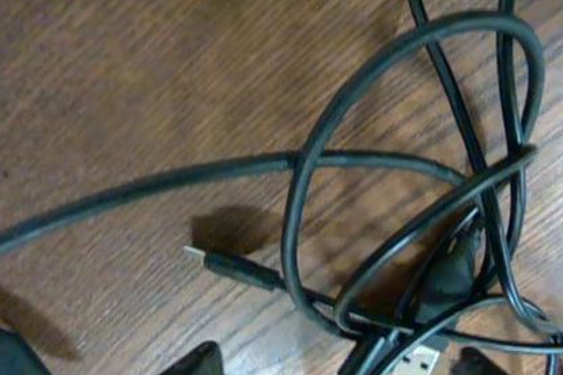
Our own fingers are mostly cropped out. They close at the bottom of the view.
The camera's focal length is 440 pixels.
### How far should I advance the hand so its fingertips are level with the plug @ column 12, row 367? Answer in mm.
27 millimeters

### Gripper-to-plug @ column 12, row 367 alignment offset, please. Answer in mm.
left: 100 millimeters and down: 28 millimeters

